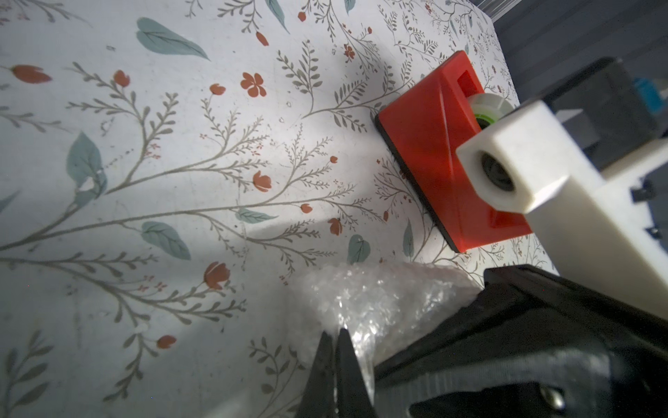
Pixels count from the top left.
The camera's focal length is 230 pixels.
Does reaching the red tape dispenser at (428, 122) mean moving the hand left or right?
right
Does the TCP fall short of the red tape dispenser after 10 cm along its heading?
yep
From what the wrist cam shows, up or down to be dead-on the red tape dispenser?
up
